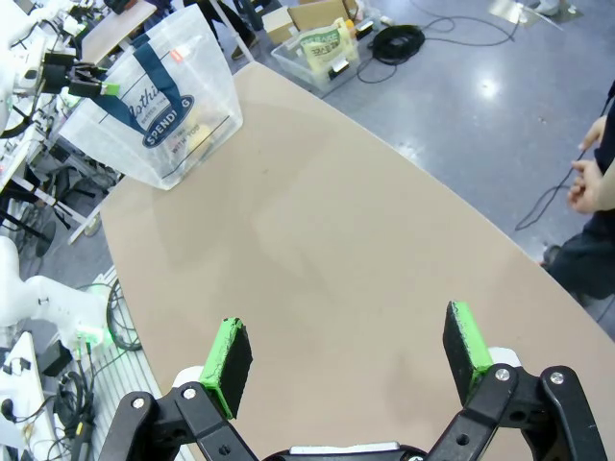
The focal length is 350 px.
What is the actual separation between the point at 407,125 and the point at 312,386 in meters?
1.696

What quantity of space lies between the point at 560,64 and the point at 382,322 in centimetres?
236.4

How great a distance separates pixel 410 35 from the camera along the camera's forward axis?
84.26 inches

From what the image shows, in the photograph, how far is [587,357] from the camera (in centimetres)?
35.3

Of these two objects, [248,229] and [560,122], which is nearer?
[248,229]

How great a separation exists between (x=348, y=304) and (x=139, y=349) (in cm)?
39.3

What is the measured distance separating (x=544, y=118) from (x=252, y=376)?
199.1 cm

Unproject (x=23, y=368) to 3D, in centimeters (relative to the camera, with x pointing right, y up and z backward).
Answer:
(-66.0, -29.8, -55.9)

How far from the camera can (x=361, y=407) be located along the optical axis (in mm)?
426

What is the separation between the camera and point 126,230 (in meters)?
0.731

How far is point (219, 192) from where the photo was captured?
0.697 metres

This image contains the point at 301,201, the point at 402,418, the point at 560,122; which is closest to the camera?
the point at 402,418

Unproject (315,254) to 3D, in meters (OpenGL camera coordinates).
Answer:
(0.005, -0.026, -0.563)

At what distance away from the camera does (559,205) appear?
4.456 feet

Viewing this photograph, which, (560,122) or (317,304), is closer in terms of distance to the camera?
(317,304)

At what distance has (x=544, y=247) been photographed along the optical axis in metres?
1.291

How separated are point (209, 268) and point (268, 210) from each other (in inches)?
5.95

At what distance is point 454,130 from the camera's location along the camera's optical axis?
1.730 meters

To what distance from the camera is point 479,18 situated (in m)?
2.134

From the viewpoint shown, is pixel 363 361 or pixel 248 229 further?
pixel 248 229

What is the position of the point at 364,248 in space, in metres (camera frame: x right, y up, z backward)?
(0.082, -0.016, -0.542)

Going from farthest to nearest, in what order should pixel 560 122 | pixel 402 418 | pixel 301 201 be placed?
pixel 560 122 → pixel 301 201 → pixel 402 418

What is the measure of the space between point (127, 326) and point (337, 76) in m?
2.122
